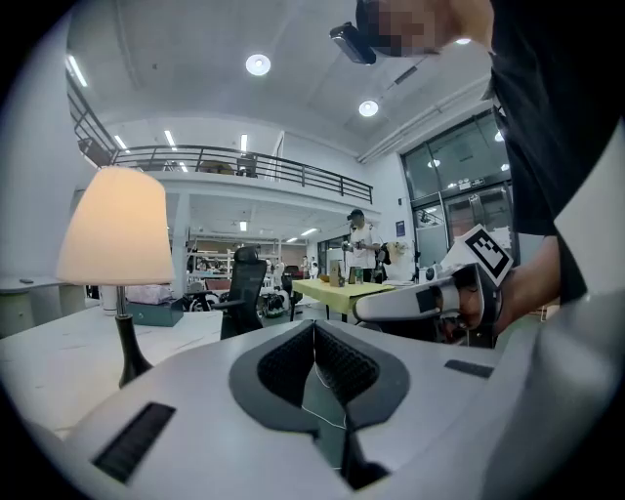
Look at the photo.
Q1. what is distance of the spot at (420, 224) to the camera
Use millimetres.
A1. 3676 millimetres.

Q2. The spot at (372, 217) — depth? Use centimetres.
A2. 453.5 centimetres.

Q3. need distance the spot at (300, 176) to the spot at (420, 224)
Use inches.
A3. 143.5 inches.

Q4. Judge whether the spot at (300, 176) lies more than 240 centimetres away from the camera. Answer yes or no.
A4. Yes.

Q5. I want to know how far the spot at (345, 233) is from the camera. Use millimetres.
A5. 6359 millimetres.

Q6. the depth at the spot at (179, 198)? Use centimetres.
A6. 224.9 centimetres.

